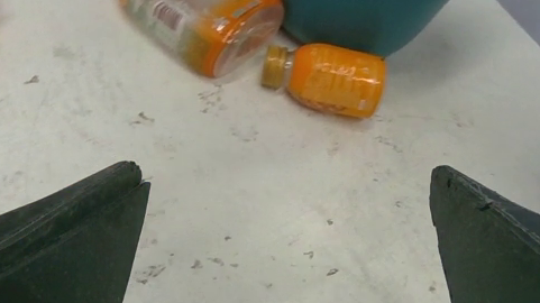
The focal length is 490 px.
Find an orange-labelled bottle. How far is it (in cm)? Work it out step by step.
Pixel: (332, 77)
Endpoints: (265, 64), (382, 91)
Apparent size = sqrt((382 - 265)^2 + (91 - 64)^2) = 120 px
Real size: about 11.5 cm
Distance from the camera = focal length * real size / apparent size = 490 * 11.5 / 120 = 47.0 cm
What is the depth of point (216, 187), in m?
0.411
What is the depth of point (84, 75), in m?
0.426
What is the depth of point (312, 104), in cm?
47.9
